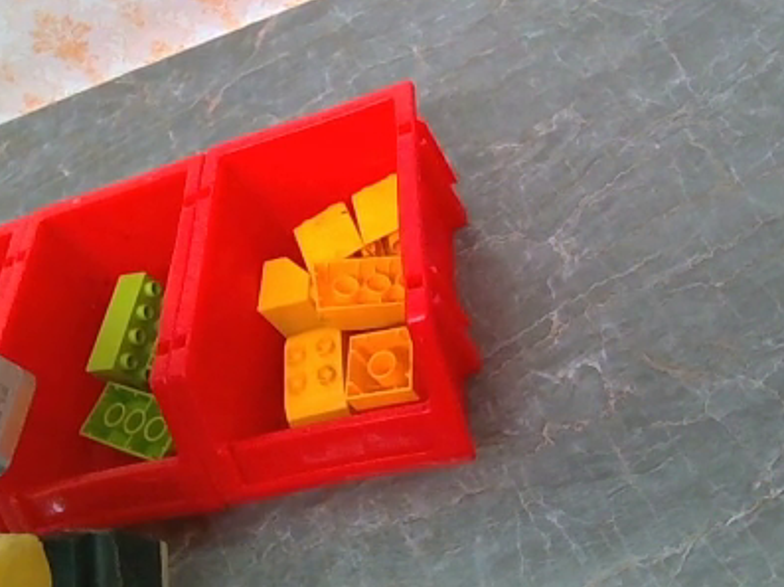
From where the picture was taken, the lime green brick at x=123, y=350 is about forty-two centimetres away.
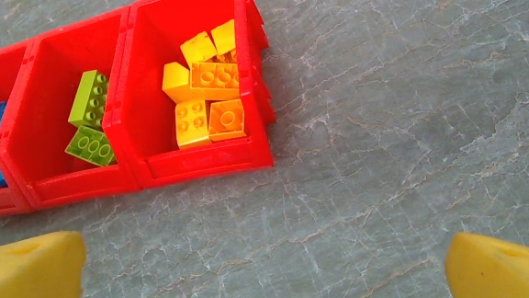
From where the picture was taken, the lime green brick at x=87, y=112 is about thirty-seven centimetres away.
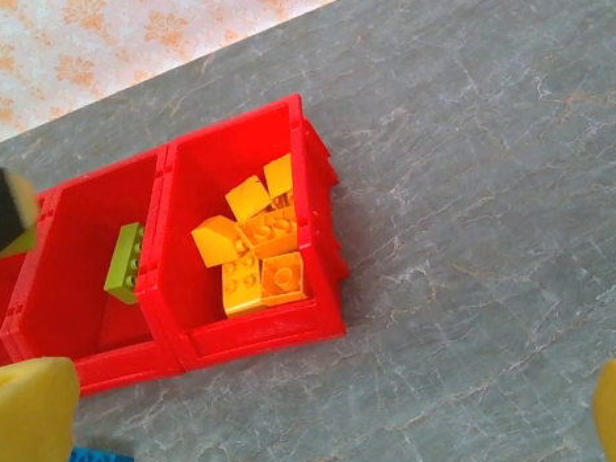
From where the picture was taken, the lime green brick at x=122, y=274 is about forty-two centimetres away.
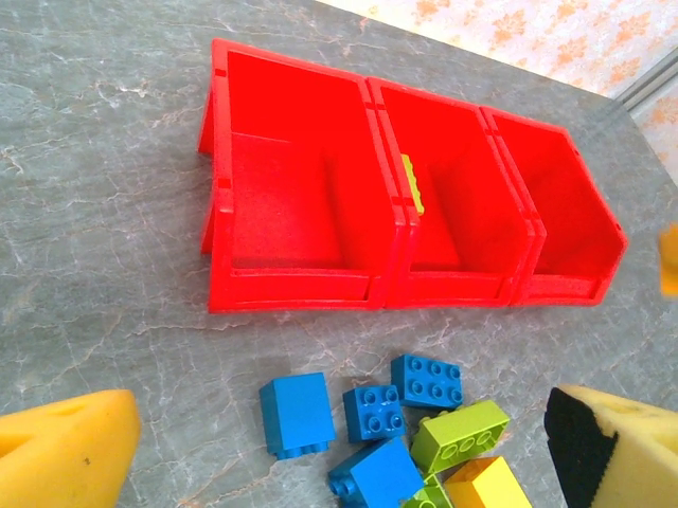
From where the picture was taken, the long lime green lego at x=450, y=438 is about twenty-six centimetres away.
